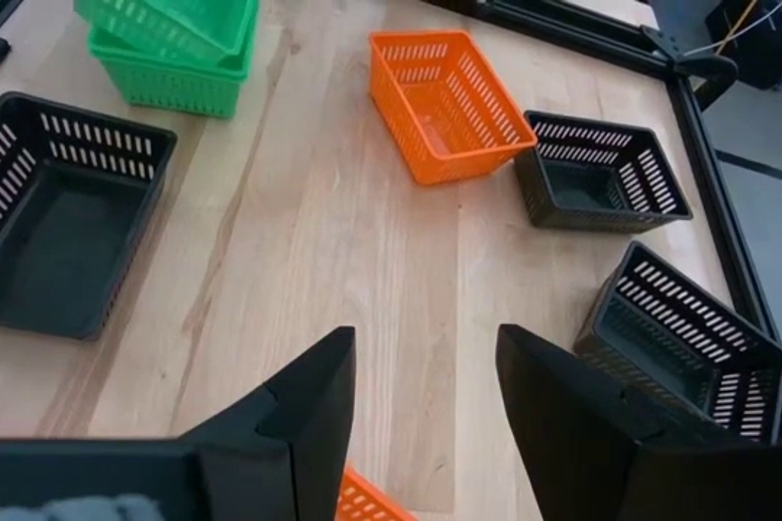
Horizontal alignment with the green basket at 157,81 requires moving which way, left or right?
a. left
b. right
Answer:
a
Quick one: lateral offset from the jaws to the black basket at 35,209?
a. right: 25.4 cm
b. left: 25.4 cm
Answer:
b
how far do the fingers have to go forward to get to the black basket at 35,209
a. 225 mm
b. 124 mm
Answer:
a
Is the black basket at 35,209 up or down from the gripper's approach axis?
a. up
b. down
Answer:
b
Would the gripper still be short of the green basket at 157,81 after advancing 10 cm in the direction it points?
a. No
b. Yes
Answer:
b
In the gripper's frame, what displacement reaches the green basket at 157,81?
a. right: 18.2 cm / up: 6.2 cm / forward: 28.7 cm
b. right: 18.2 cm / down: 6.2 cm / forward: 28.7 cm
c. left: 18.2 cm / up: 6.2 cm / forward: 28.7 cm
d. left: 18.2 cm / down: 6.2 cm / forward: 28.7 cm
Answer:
c
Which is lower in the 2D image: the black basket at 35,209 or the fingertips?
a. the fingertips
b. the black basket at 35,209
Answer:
a
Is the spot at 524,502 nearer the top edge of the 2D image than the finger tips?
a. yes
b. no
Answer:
b
